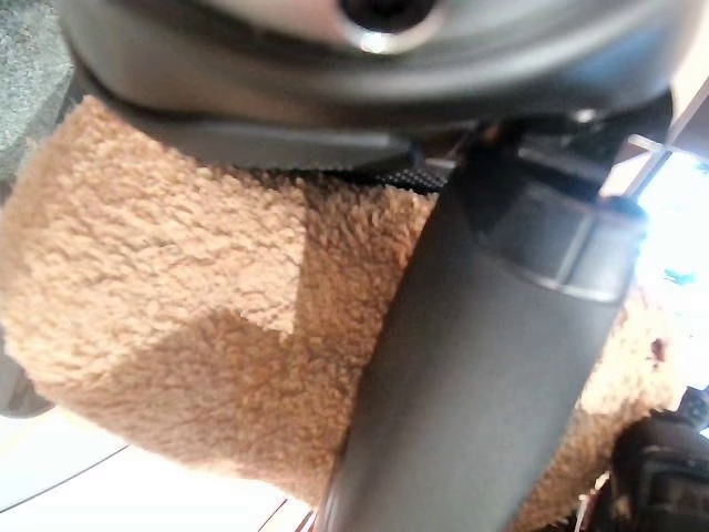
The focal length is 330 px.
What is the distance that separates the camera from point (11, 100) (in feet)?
1.535

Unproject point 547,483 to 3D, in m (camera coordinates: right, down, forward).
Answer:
(0.049, 0.056, 0.092)

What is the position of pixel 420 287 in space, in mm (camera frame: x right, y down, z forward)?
(10, 2, 64)

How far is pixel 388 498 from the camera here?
0.068 m

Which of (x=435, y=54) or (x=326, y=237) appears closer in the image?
(x=435, y=54)

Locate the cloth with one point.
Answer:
(176, 333)

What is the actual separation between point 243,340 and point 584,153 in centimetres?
7.4

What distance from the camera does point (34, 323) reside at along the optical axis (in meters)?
0.073

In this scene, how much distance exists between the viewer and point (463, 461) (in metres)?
0.061

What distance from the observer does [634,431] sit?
9.0 centimetres

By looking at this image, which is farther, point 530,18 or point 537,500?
point 537,500

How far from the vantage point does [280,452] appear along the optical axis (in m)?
0.084

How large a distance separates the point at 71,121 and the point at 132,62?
0.044 meters

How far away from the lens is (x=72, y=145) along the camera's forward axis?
0.071 meters

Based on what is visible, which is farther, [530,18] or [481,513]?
[481,513]

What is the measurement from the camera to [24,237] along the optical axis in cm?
7.4

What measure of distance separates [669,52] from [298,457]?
10.3 centimetres

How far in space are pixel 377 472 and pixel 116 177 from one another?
82mm
